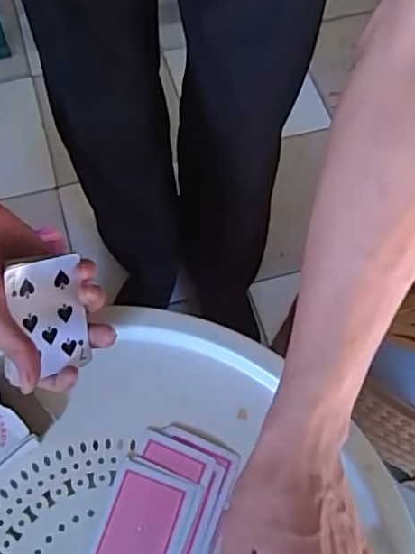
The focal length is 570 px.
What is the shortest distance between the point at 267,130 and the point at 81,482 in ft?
1.223

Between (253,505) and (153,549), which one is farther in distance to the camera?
(153,549)

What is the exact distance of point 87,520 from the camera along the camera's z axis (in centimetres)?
43.5

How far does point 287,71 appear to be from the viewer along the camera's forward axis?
1.744ft

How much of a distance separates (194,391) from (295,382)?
0.487ft

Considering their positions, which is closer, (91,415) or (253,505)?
(253,505)

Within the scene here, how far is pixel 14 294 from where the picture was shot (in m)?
0.384

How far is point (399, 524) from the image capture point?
43.4 cm

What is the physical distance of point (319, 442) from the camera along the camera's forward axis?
361 millimetres

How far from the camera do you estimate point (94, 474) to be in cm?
44.8

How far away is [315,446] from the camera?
35.9 centimetres

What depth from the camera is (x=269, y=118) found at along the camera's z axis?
571 mm

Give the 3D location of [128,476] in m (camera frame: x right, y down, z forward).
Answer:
(-0.063, 0.157, 0.447)

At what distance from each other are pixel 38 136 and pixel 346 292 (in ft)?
3.342

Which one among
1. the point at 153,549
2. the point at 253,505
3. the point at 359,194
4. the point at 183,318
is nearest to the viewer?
the point at 359,194

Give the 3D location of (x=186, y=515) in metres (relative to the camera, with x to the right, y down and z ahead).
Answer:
(-0.017, 0.182, 0.437)

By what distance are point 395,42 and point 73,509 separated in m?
0.382

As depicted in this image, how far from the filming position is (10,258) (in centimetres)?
39.7

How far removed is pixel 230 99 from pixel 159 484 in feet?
1.151

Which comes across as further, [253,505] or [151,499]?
[151,499]

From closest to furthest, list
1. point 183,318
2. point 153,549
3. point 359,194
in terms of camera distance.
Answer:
point 359,194
point 153,549
point 183,318

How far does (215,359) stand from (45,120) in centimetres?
86.6

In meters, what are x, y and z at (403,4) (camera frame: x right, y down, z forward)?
(0.092, -0.128, 0.279)
